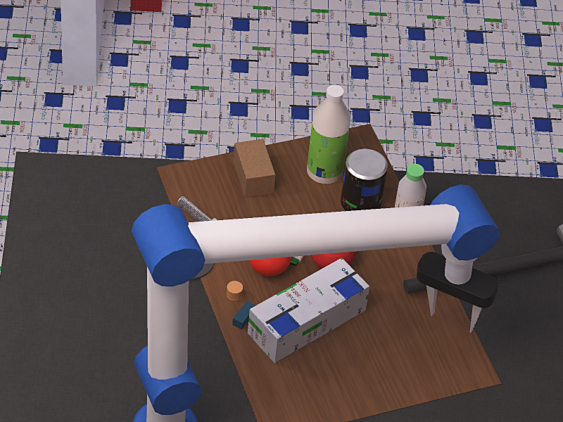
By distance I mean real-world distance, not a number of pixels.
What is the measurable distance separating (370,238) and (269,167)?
2.006ft

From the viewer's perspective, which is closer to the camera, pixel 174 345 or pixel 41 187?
pixel 174 345

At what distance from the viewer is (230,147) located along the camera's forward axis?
470.5 cm

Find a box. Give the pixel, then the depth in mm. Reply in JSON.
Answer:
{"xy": [254, 167], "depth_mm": 3388}

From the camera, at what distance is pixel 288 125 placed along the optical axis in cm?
476.8

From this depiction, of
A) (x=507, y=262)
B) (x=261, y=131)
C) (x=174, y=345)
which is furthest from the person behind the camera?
(x=261, y=131)

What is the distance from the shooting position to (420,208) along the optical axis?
2.868 meters

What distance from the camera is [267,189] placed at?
3407 mm

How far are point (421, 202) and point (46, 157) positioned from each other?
0.689 meters

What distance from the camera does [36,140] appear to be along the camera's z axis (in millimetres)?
4675

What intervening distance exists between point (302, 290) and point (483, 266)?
1.127ft

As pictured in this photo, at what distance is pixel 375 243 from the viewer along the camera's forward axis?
282.1 centimetres

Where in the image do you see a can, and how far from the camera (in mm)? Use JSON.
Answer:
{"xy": [364, 180], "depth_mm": 3316}

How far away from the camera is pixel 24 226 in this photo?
333.0cm

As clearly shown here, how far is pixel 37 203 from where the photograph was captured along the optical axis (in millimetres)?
3366

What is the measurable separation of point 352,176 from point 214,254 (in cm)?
67.6

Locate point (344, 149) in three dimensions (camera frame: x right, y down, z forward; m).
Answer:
(0.113, -0.111, 3.396)

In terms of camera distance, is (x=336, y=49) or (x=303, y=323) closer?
(x=303, y=323)

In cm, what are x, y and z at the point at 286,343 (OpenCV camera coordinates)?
(0.9, 22.2, 314.9)
